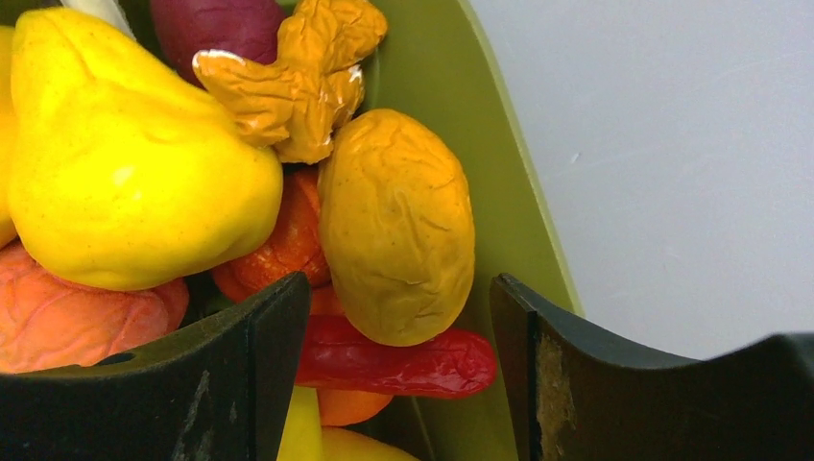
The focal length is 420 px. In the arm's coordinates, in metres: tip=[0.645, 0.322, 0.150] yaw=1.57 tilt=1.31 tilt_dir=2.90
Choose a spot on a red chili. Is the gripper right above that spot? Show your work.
Red chili: pixel (444, 369)
Spot straight below the gripper: (398, 280)
Offset right in the image ≈ 0.031 m
Offset up in the image ≈ -0.029 m
Image right, in the arm's axes = (cos(yaw), sin(yaw)) = (cos(1.57), sin(1.57)) = (0.001, 1.000)
Image up, in the arm's axes = (-sin(yaw), cos(yaw)) = (-1.000, 0.001)
Move = offset right * image right + offset up * image up = 0.031 * (0.001, 1.000) + (-0.029) * (-1.000, 0.001) = (0.029, 0.031) m
Goal = tip + move = (0.645, 0.322) + (0.029, 0.031) = (0.674, 0.353) m
Distance to move = sqrt(0.029^2 + 0.031^2) = 0.042 m
Lined up (within 0.02 m)? 0.042 >= 0.02, so no
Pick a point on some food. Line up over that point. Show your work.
Food: pixel (190, 21)
Spot straight below the gripper: (398, 280)
Offset right in the image ≈ -0.079 m
Offset up in the image ≈ 0.075 m
Image right, in the arm's axes = (cos(yaw), sin(yaw)) = (cos(1.57), sin(1.57)) = (0.001, 1.000)
Image up, in the arm's axes = (-sin(yaw), cos(yaw)) = (-1.000, 0.001)
Move = offset right * image right + offset up * image up = -0.079 * (0.001, 1.000) + 0.075 * (-1.000, 0.001) = (-0.075, -0.079) m
Goal = tip + move = (0.645, 0.322) + (-0.075, -0.079) = (0.570, 0.243) m
Distance to move = sqrt((-0.075)^2 + (-0.079)^2) = 0.109 m
Lined up before the move (within 0.02 m)? 0.109 >= 0.02, so no
